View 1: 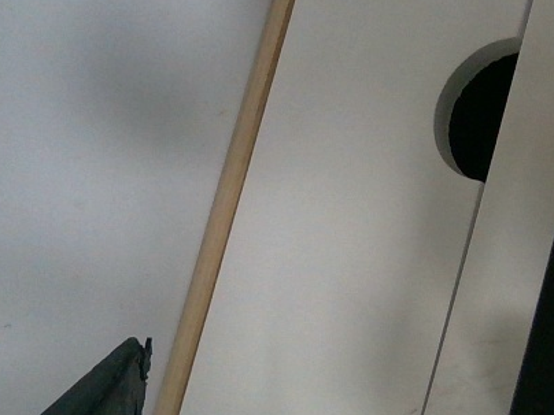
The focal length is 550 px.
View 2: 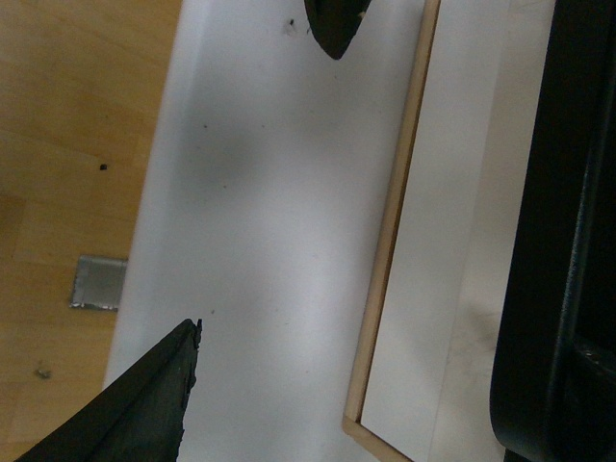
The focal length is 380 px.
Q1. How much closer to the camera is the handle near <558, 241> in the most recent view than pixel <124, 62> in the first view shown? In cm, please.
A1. 14 cm.

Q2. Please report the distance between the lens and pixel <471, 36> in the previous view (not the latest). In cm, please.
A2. About 16 cm.

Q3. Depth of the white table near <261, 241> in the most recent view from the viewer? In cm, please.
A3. About 23 cm.

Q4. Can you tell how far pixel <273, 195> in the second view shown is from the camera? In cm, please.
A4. About 23 cm.

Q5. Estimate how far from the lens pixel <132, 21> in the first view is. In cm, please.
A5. About 22 cm.

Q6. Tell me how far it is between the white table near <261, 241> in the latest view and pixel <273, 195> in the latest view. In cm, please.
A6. About 3 cm.

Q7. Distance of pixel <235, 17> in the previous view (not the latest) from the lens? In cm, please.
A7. About 24 cm.

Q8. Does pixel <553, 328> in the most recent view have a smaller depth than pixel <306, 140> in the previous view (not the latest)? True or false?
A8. True.

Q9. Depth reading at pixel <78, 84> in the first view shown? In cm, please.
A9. About 21 cm.

